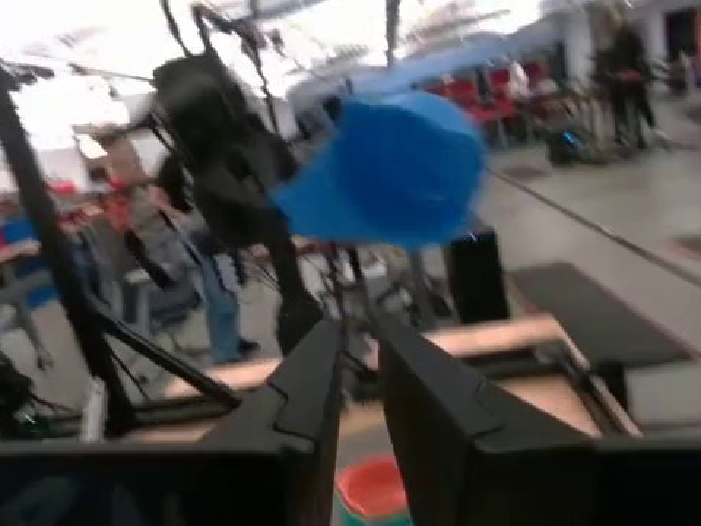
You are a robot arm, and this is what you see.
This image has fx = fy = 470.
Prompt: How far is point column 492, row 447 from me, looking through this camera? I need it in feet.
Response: 0.2

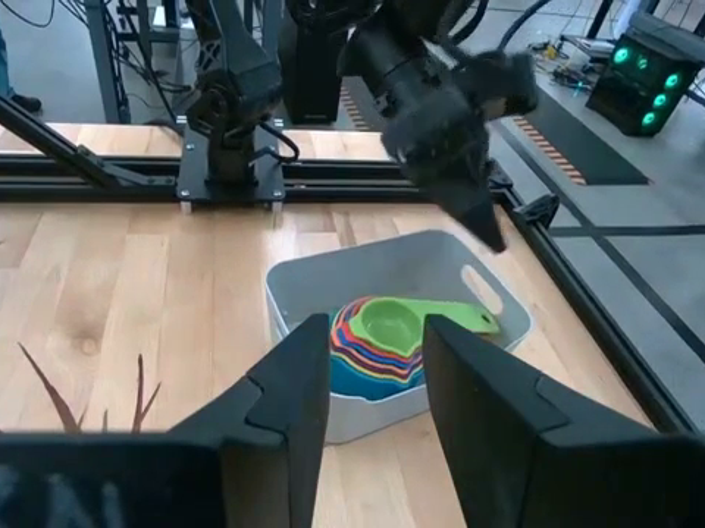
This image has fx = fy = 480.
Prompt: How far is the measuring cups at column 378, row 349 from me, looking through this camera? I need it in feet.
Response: 1.2

